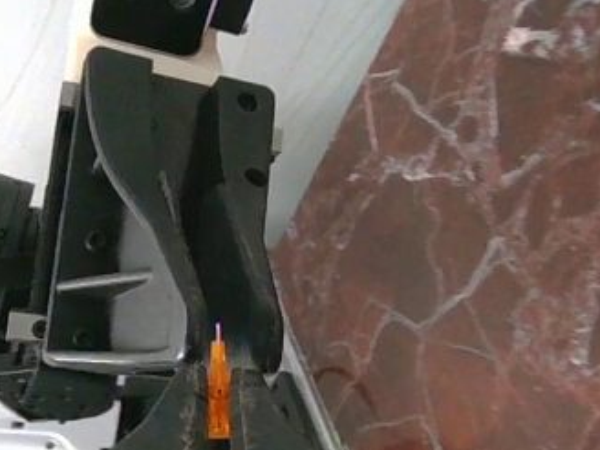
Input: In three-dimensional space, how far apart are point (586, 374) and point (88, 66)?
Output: 26.3 centimetres
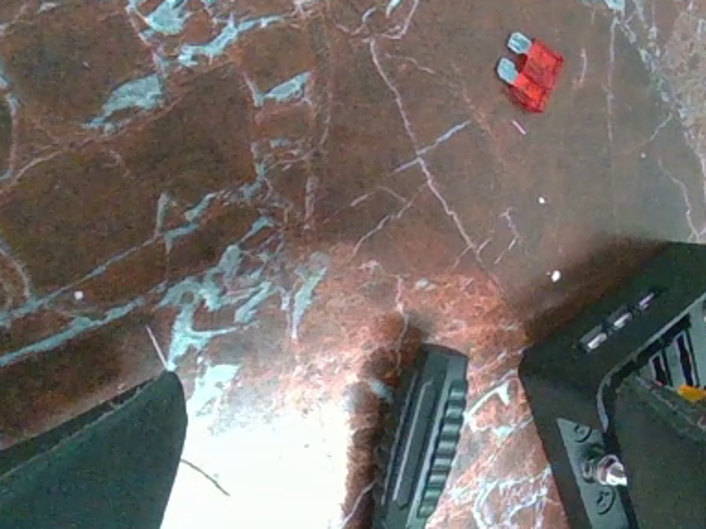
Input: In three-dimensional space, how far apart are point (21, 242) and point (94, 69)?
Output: 3.8 centimetres
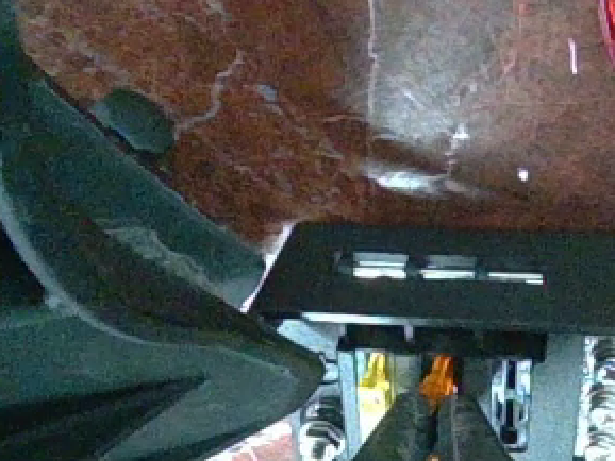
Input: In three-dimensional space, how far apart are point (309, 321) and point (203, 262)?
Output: 2.3 centimetres
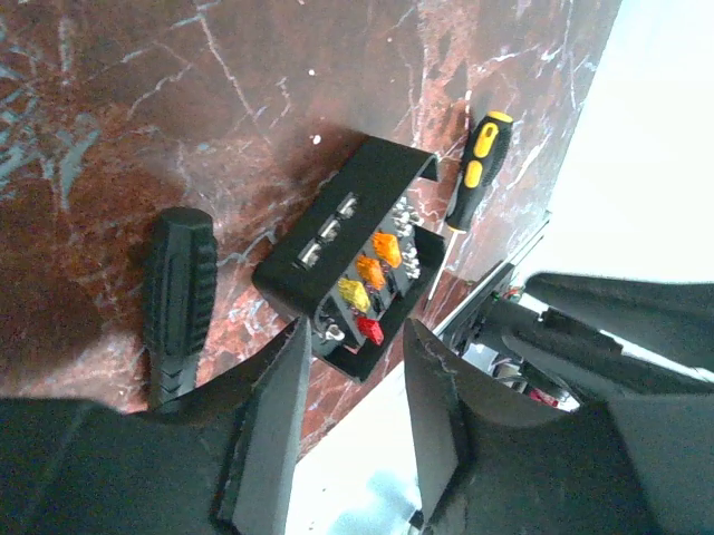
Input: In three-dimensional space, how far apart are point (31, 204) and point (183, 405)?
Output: 6.1 centimetres
